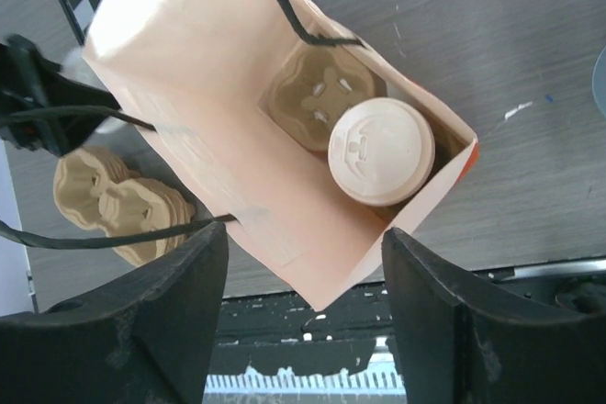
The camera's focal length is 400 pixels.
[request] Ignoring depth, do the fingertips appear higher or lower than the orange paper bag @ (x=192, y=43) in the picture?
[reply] lower
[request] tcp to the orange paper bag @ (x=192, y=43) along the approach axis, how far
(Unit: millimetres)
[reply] 196 mm
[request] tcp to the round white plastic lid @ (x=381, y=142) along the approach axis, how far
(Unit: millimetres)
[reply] 153 mm
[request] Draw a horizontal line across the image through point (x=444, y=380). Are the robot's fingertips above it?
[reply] yep
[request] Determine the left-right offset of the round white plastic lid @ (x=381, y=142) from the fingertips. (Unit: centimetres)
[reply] right: 5.9 cm
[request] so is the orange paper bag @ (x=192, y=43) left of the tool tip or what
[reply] yep
